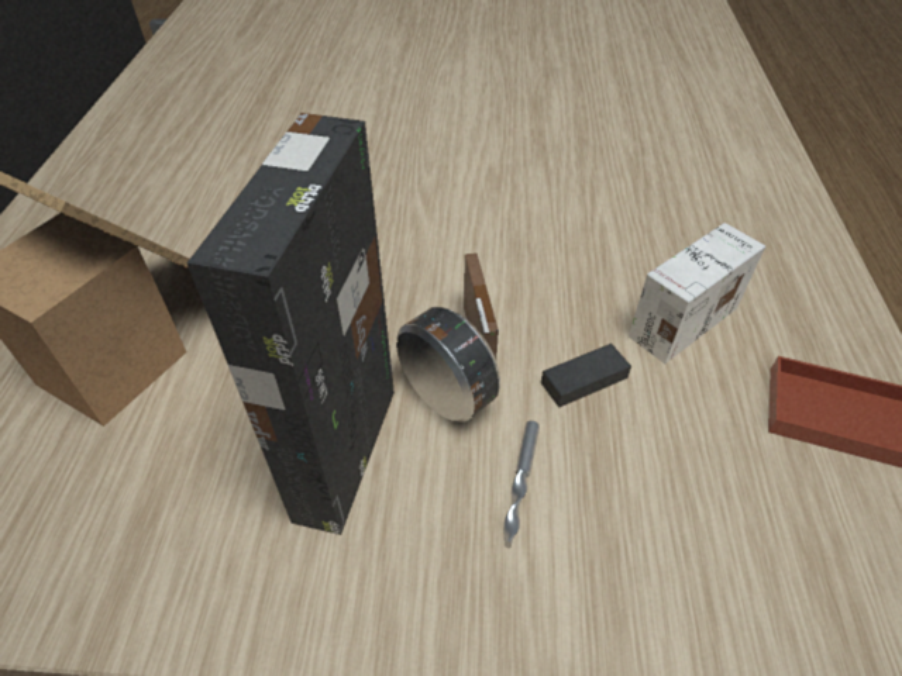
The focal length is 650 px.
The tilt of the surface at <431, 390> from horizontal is 90 deg.
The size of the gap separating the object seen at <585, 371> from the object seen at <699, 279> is 3 centimeters.
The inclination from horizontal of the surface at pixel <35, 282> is 0 deg.
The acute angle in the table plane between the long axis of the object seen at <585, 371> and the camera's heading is 64 deg.
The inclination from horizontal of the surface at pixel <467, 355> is 35 deg.
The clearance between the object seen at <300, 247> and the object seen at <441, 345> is 1 centimeter.
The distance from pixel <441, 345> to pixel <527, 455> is 10 centimeters.
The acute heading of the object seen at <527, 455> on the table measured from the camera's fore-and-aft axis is 14 deg.
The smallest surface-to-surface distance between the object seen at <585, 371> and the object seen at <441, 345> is 5 centimeters.
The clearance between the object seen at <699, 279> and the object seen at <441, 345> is 14 centimeters.
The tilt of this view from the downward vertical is 42 deg.
